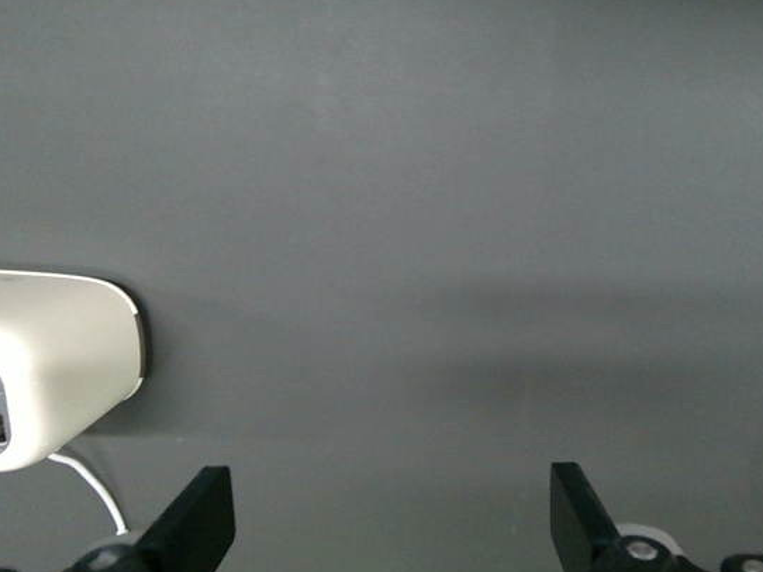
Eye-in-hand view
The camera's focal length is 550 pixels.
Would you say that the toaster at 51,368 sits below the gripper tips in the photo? no
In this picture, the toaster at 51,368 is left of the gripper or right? left
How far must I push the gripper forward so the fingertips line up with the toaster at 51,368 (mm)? 257 mm
